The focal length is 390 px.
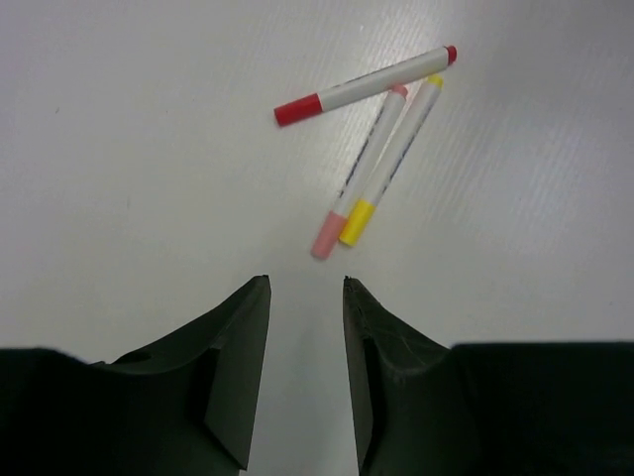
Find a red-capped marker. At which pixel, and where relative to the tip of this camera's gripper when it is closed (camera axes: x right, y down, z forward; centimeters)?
(363, 85), offset (3.4, -11.7, 10.1)

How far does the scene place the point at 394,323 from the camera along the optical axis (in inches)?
3.83

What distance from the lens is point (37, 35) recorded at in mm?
256

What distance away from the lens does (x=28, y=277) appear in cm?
27.1

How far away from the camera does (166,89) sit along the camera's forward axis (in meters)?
0.257

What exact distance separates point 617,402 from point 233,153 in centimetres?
25.3

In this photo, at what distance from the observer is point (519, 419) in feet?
0.097

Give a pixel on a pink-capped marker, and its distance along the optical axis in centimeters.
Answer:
(359, 177), 25.2 centimeters

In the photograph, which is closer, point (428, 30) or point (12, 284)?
point (428, 30)

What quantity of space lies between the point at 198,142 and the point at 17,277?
162 mm

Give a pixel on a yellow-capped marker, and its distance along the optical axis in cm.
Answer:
(391,164), 25.2 cm

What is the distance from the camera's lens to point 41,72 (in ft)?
0.847

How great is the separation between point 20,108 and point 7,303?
0.137 m

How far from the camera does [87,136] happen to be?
0.261 meters

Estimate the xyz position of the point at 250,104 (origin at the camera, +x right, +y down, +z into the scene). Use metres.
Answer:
(-0.047, -0.088, 0.256)

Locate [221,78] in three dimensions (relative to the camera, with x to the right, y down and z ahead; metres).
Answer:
(-0.066, -0.105, 0.255)

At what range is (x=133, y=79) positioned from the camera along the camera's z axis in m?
0.257

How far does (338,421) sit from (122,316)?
0.557 feet

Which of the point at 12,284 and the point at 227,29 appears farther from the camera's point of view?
the point at 12,284
